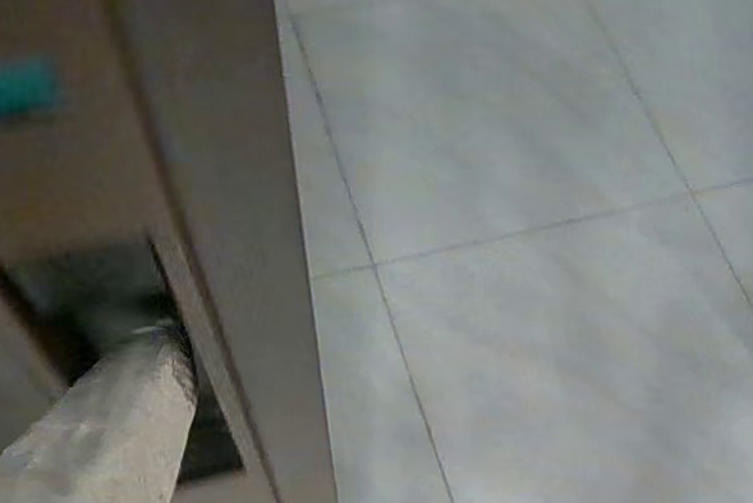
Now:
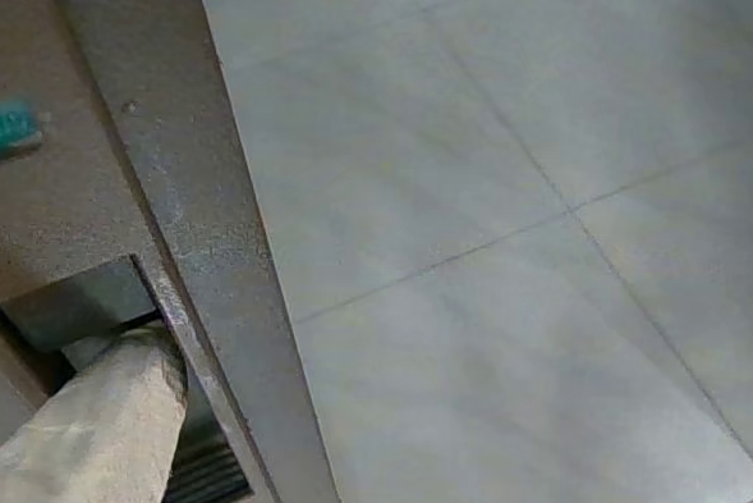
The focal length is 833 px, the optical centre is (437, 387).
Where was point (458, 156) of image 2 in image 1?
[590, 122]
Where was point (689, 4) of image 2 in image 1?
out of view
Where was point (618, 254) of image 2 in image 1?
[732, 244]
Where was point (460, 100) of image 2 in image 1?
[599, 67]
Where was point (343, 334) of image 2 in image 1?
[455, 275]
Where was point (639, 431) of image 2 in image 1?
[728, 419]
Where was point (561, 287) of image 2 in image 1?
[673, 267]
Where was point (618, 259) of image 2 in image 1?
[731, 249]
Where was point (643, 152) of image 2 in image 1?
out of view
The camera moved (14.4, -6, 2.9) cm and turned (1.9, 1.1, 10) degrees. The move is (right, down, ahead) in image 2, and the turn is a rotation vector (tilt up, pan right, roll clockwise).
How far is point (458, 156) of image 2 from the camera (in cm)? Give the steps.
Match in image 1: (590, 122)
Lens distortion: small
Without the rotation = (590, 122) rotated by (-1.9, -1.1, -10) degrees = (527, 132)
Disparity in x = 527 - 458 = 69 px
Pixels from centre = 527 - 437 = 90 px
Depth = (focal length * move right - pixels from centre * move ahead) / disparity = (833 * 14.4 - 90 * 2.9) / 69 = (11995.2 - 261) / 69 = 11734.2 / 69 = 170.1 cm
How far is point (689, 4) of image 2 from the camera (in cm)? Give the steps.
Match in image 1: out of view, so can't triangulate
Estimated depth ~ 189.6 cm
